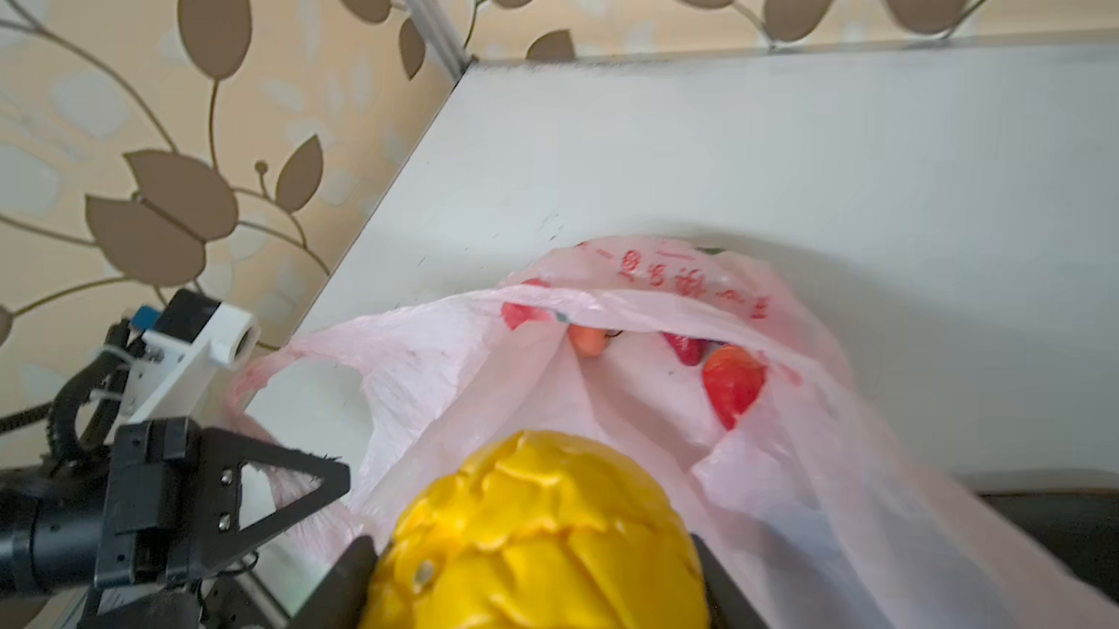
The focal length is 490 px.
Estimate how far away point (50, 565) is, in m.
0.22
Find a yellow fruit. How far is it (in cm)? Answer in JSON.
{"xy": [537, 619], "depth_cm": 6.3}
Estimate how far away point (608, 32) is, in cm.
68.0
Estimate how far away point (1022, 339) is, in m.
0.33
